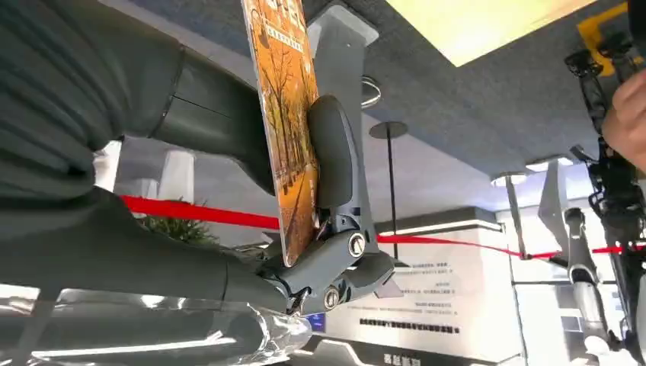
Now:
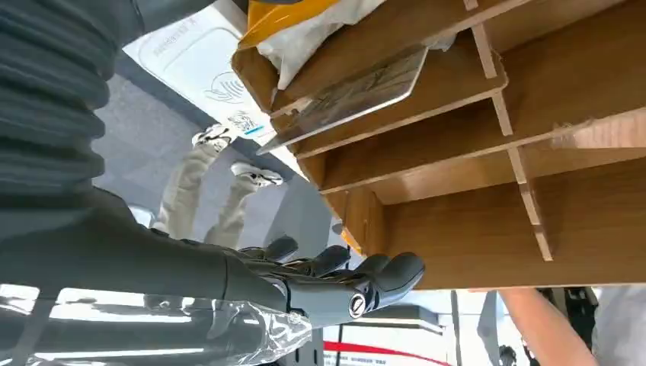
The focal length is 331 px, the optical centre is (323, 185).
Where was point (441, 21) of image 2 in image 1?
out of view
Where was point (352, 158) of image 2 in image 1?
out of view
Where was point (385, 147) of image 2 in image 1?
out of view
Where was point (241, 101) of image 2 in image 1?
out of view
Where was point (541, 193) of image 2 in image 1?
out of view
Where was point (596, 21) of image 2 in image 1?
out of view
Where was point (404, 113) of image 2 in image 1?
out of view
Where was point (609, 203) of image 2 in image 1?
out of view
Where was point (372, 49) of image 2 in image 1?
out of view
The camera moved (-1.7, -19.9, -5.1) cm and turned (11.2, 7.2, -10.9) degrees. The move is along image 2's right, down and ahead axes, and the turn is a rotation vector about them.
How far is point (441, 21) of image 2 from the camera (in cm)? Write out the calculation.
Same point in image 1: out of view, so can't triangulate
Estimated depth ≈ 11.8 cm
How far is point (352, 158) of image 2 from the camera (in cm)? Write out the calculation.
Same point in image 1: out of view, so can't triangulate
Estimated depth ≈ 18.9 cm
